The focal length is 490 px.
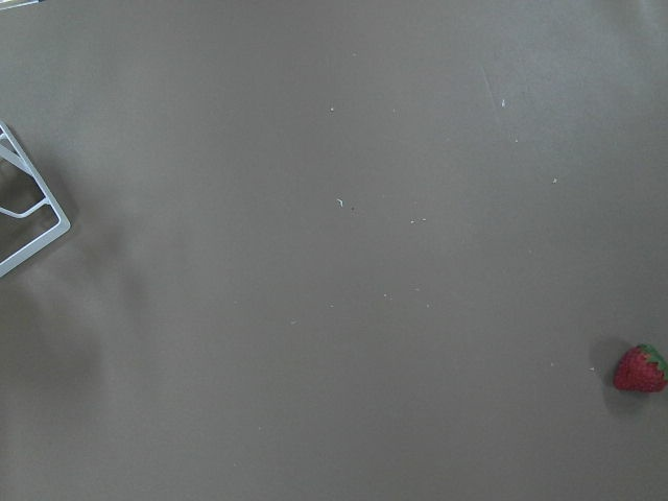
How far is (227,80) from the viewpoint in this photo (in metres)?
0.43

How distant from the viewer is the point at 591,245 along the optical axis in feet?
1.25

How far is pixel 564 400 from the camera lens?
1.156 feet

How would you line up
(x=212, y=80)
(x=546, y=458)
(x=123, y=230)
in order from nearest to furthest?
(x=546, y=458) → (x=123, y=230) → (x=212, y=80)

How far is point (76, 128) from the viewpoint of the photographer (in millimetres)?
428

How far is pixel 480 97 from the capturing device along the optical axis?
1.375 ft

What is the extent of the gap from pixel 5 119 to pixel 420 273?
0.39 metres

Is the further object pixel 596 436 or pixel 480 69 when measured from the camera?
pixel 480 69

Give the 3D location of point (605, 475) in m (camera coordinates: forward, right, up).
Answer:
(0.338, 0.190, -0.156)

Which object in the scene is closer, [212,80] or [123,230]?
[123,230]

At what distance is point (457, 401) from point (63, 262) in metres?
0.33

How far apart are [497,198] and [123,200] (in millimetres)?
310

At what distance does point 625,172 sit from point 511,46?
0.15m

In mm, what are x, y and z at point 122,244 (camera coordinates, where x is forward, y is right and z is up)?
(398, -174, 7)

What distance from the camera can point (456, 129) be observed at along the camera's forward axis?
412mm

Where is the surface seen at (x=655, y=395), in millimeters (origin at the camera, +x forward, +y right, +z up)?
(350, 233, -103)

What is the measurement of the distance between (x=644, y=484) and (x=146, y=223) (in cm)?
42.1

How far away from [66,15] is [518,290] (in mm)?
481

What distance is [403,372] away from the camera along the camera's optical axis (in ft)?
1.19

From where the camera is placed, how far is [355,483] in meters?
0.34

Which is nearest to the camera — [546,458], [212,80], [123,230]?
[546,458]

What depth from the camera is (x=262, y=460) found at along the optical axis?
35.1 cm

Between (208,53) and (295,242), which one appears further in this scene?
(208,53)
